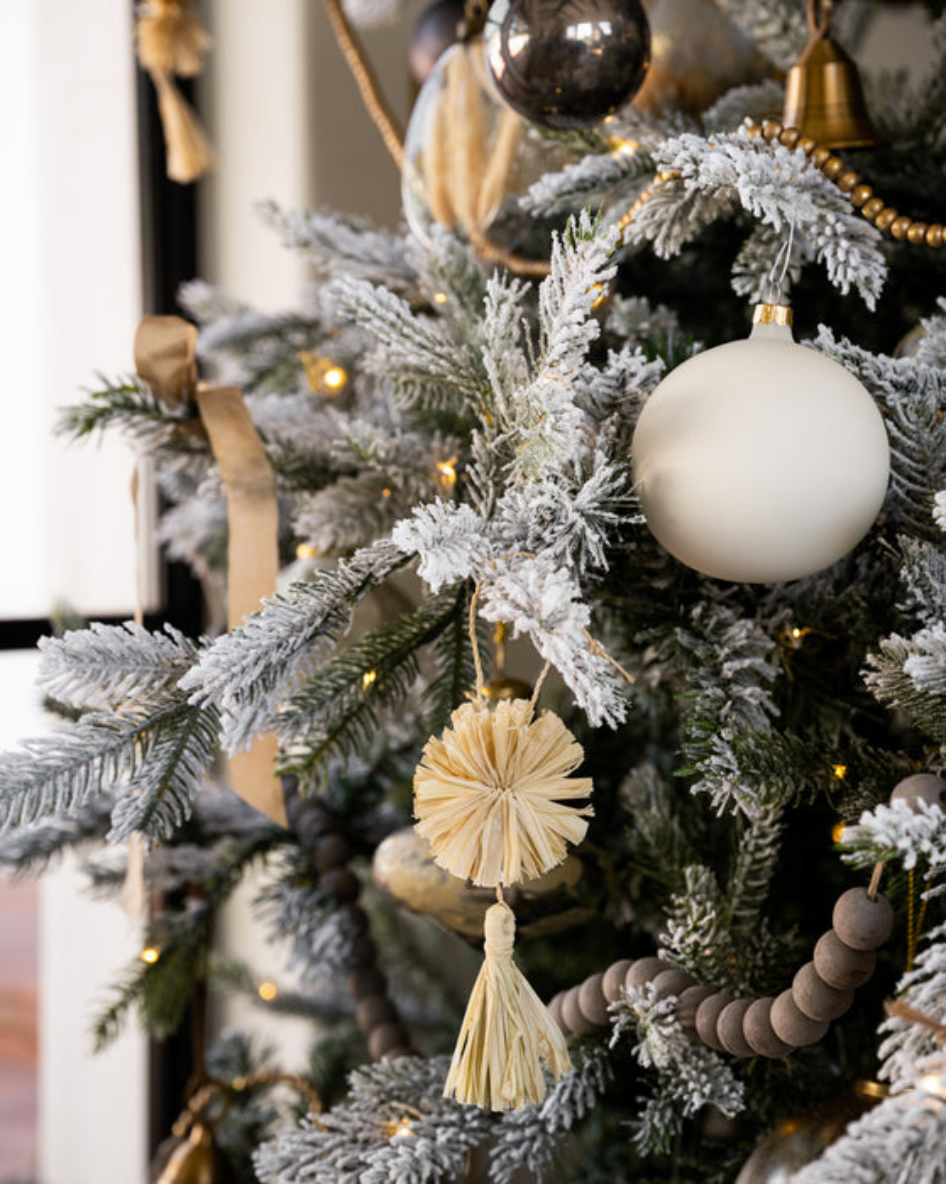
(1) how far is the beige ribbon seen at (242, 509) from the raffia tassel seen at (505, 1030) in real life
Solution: about 23.2 centimetres
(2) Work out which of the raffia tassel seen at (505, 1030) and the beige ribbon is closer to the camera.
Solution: the raffia tassel
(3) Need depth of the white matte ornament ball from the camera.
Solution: about 52.5 centimetres
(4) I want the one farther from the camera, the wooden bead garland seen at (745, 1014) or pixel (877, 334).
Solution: pixel (877, 334)
